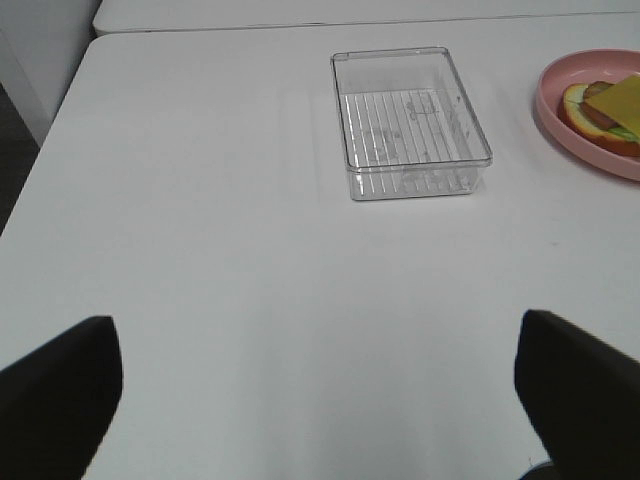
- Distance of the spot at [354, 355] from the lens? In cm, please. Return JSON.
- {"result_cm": 37.6}
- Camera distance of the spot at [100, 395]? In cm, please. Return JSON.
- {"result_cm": 11.0}
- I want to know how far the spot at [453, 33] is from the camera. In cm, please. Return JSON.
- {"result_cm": 67.4}
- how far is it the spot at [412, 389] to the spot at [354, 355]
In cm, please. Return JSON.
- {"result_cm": 4.8}
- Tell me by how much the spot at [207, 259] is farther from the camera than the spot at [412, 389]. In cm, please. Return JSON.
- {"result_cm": 7.7}
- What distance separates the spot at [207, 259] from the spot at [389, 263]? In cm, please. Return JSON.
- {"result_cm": 16.0}
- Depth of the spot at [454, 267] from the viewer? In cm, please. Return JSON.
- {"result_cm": 42.7}
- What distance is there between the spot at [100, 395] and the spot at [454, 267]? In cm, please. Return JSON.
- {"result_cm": 35.8}
